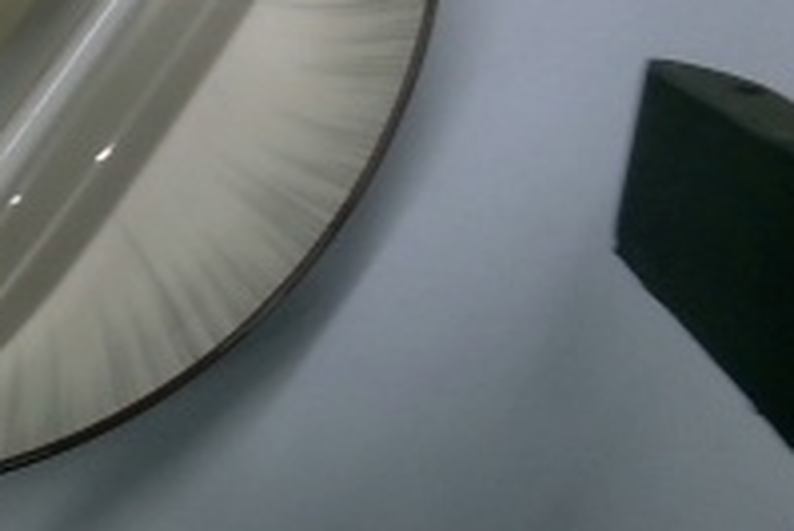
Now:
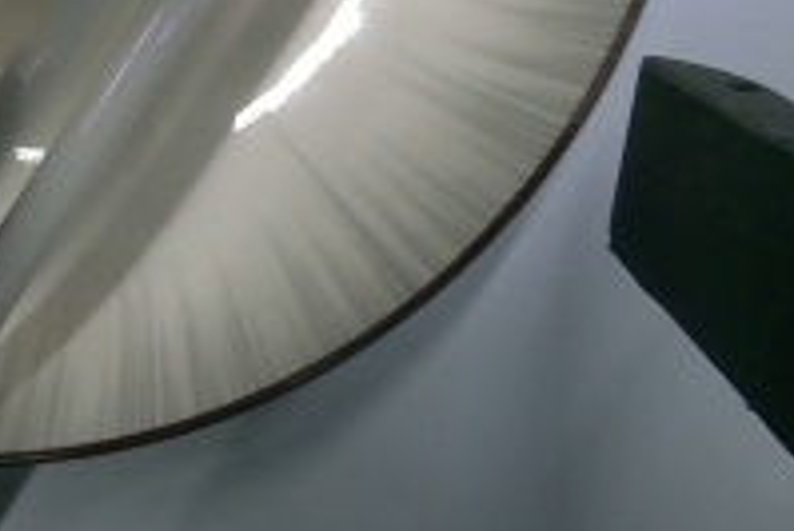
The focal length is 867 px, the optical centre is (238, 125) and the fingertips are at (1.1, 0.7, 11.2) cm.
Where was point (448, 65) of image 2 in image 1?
[258, 168]
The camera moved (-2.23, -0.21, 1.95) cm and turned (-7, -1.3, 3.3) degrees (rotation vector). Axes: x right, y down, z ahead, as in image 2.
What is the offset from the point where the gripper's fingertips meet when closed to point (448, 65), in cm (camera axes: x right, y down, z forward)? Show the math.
Same point in image 1: (258, 168)
Lens distortion: small
Corrected for the turn = (258, 168) rotated by (7, 1.3, -3.3) degrees = (277, 60)
Parallax in x = 277 - 448 = -171 px
Pixels from centre = 277 - 238 = 39 px
Depth = (focal length · move right - pixels from centre · move ahead) / parallax = (867 · (-2.23) - 39 · 1.95) / (-171) = (-1933.41 - 76.05) / (-171) = -2009.46 / (-171) = 11.8 cm
Right of the camera = (x - centre x) · depth / focal length = (448 - 238) · 11.8 / 867 = 2.9 cm
Down from the camera = (y - centre y) · depth / focal length = (65 - 125) · 11.8 / 867 = -0.8 cm
From the fingertips = (right, down, depth) - fingertips = (2.9, -0.8, 11.8) - (1.1, 0.7, 11.2) = (1.8, -1.5, 0.6) cm
If I closed now, would that point be between the fingertips? maybe
